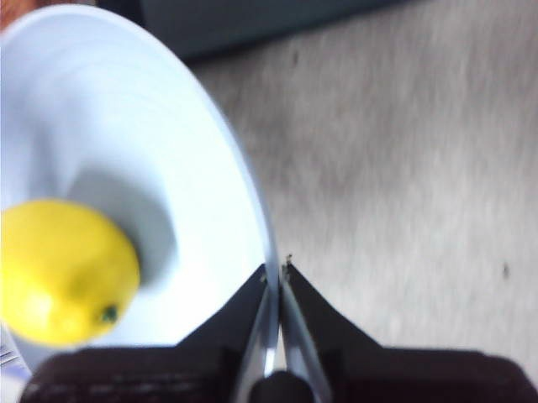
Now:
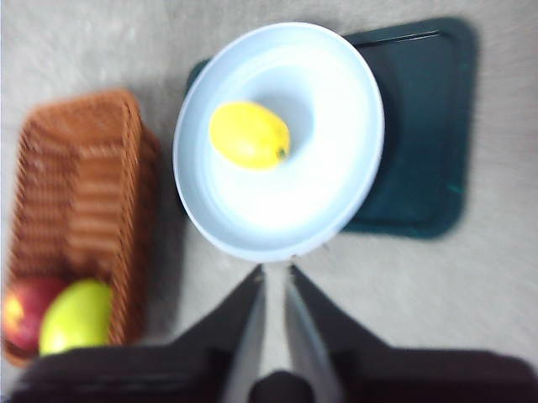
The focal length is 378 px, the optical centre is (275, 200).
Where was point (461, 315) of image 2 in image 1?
[481, 95]
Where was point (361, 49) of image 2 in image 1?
out of view
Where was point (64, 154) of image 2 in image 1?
out of view
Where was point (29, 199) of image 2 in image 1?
out of view
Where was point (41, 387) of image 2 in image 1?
on the gripper
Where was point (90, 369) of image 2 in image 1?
on the gripper
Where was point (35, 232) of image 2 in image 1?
out of view
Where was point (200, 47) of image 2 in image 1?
out of view
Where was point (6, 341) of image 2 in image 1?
out of view
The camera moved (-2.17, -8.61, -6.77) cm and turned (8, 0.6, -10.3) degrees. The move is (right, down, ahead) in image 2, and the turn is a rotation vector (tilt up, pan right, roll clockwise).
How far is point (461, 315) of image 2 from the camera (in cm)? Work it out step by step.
Same point in image 1: (481, 95)
Lens distortion: small
Without the rotation = (481, 95) rotated by (-8, -0.6, 10.3) degrees = (482, 187)
Parallax in y = 187 - 315 = -128 px
Pixels from centre = 187 - 200 = -13 px
Depth = (focal length * move down - pixels from centre * move ahead) / parallax = (378 * (-8.61) - (-13) * (-6.77)) / (-128) = (-3254.58 - 88.01) / (-128) = -3342.59 / (-128) = 26.1 cm
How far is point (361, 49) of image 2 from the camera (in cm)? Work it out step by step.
Same point in image 1: out of view, so can't triangulate
Estimated depth: about 30.3 cm
